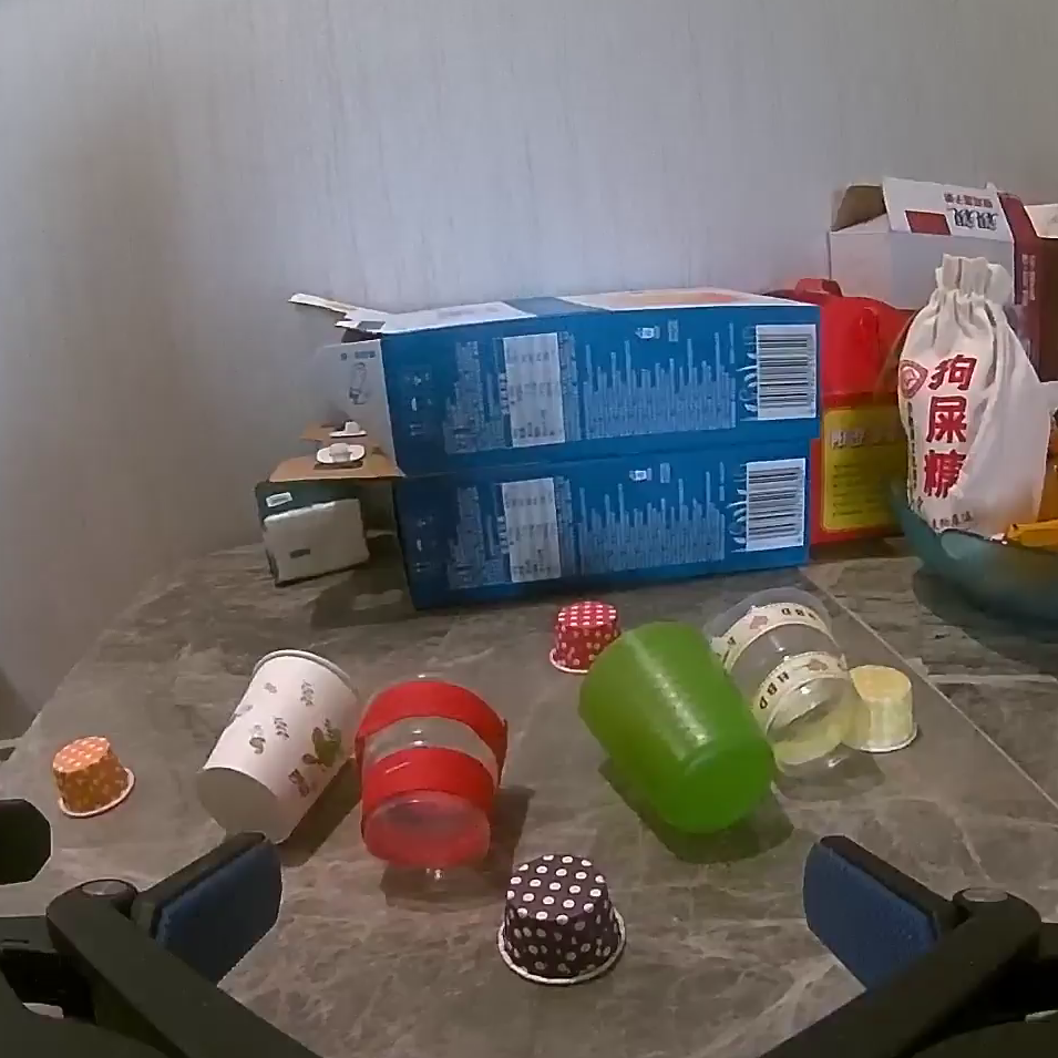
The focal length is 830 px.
If fog creeps into the image from the bottom edge, which of the white paper cup seen at (286, 745) or the dark dotted paper cup seen at (563, 934) is swallowed first? Answer: the dark dotted paper cup
If the photo is cropped starting at the lower edge, would the dark dotted paper cup seen at (563, 934) be removed before the white paper cup seen at (286, 745)? Answer: yes
If the picture were mirrored horizontally, on which side of the white paper cup seen at (286, 745) would the green cup seen at (661, 704) show up, right or left? Answer: left
To drag the white paper cup seen at (286, 745) away from the green cup seen at (661, 704), should I pull it rightward in the picture? Answer: no
